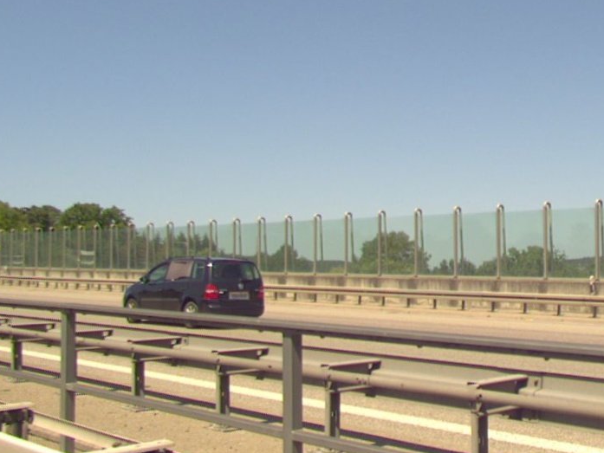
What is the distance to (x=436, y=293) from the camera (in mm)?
29511

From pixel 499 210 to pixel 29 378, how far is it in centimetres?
2137

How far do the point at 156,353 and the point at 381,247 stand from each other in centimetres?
2641

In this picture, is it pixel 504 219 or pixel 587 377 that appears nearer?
pixel 587 377

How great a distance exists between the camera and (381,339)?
17.8m

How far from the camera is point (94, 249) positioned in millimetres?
52790

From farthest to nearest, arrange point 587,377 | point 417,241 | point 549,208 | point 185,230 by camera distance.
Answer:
point 185,230
point 417,241
point 549,208
point 587,377

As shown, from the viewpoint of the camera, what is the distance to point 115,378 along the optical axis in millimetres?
11055

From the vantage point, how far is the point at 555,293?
27.0 metres

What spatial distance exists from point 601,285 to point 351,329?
9.29 metres

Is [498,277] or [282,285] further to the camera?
[498,277]

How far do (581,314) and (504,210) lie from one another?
486 cm

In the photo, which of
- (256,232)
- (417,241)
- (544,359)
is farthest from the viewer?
(256,232)

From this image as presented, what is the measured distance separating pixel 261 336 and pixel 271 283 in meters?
1.09

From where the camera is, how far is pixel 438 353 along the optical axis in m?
14.6

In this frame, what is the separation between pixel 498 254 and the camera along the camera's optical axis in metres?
29.1

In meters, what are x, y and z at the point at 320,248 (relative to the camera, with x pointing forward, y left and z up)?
(37.04, -0.84, -0.88)

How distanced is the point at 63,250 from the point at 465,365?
152 feet

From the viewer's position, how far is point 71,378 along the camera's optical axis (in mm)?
10342

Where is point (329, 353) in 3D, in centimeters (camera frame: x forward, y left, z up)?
(1453, -49, -206)

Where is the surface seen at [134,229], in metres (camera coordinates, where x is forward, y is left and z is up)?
(49.91, 8.88, -0.12)

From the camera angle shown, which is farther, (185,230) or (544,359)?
(185,230)

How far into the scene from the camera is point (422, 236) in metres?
32.4
